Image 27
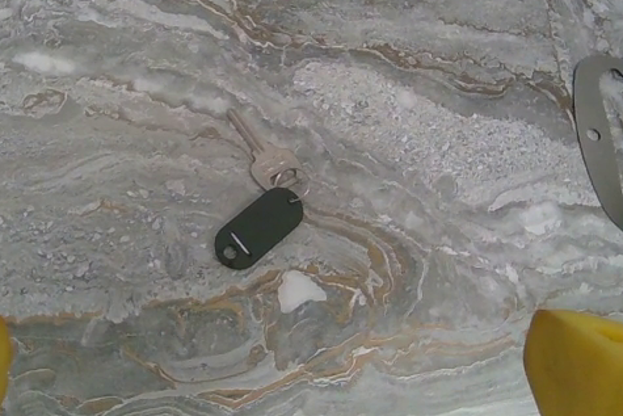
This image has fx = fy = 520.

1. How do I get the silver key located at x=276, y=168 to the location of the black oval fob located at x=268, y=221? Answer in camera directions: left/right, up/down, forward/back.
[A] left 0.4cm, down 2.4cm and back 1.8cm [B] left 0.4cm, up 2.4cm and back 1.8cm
A
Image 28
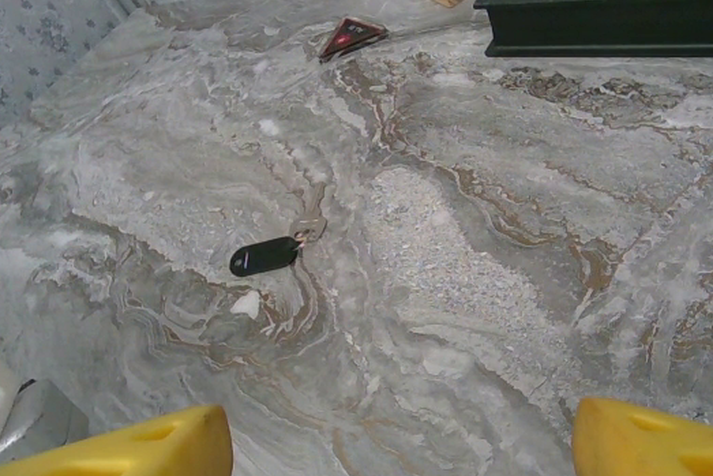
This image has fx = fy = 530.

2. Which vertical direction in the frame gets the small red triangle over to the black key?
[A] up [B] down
B
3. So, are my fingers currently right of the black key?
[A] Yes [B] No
A
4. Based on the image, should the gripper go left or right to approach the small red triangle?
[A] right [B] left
B
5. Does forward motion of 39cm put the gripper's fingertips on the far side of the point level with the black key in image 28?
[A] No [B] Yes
B
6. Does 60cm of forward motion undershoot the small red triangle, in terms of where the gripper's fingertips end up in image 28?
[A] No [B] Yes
A
